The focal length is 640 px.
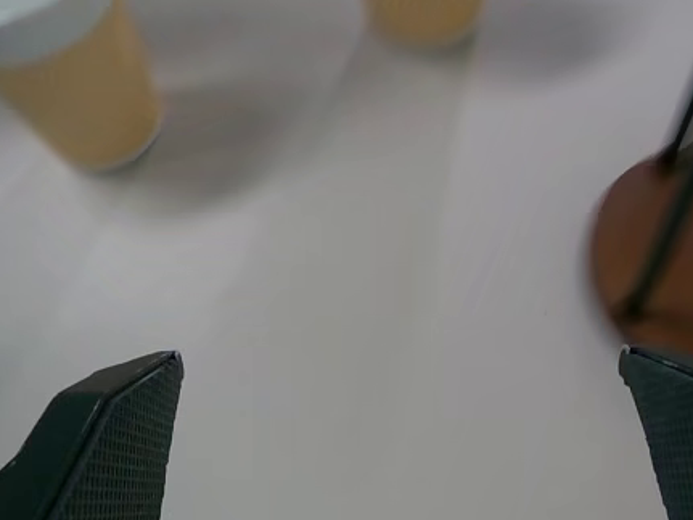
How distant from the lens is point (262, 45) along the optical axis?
32.3 cm

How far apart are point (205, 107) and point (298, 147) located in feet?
0.182

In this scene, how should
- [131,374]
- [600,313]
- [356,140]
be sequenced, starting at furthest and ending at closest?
[356,140] → [600,313] → [131,374]

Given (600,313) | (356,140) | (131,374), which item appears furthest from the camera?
(356,140)

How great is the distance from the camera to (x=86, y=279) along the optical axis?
26.1 centimetres

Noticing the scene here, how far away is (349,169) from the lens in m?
0.276

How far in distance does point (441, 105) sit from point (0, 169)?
0.687ft

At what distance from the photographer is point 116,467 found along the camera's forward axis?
0.235ft

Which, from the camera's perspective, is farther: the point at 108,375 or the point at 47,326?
the point at 47,326

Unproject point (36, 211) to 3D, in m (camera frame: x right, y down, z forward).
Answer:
(-0.140, -0.022, 0.284)

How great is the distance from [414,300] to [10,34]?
173 millimetres

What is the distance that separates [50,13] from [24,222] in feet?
0.323

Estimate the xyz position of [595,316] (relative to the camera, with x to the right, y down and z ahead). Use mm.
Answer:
(89, 20, 226)

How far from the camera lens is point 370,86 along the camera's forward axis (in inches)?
11.84

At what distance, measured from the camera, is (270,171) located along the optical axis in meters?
0.280

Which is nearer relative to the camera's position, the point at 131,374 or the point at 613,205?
the point at 131,374

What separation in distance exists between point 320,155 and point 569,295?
0.121m

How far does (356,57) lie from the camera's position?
31.2 cm

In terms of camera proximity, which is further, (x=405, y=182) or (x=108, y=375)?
(x=405, y=182)

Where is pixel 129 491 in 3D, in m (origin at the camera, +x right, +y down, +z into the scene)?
(-0.026, 0.028, 0.075)

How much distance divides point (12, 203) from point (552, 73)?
0.254 meters

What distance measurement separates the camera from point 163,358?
95mm

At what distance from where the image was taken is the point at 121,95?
10.44 inches
